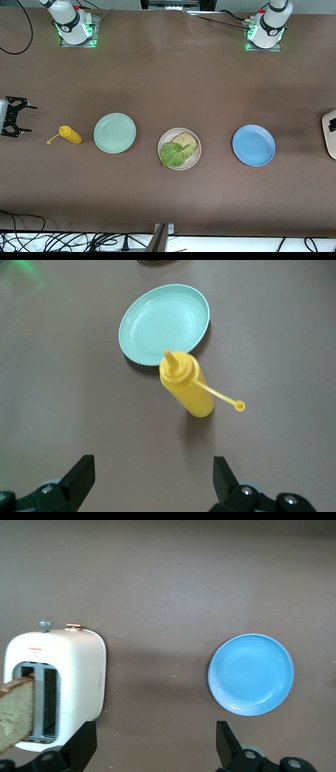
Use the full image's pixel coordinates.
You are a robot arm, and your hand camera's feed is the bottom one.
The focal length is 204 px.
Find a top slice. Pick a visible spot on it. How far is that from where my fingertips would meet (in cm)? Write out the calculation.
Where the fingertips would meet: pixel (157, 725), depth: about 16.4 cm
Top slice: pixel (15, 714), depth: about 33.5 cm
Forward = object depth - fingertip depth = 33.5 - 16.4 = 17.1 cm
Right of the fingertips: about -24.6 cm
Down from the fingertips: about 4.9 cm
Straight-line distance = sqrt(forward^2 + right^2 + down^2) = sqrt(17.1^2 + (-24.6)^2 + 4.9^2) = 30.4 cm
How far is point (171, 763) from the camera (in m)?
0.537
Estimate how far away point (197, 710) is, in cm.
51.7
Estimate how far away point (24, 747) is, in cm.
37.1
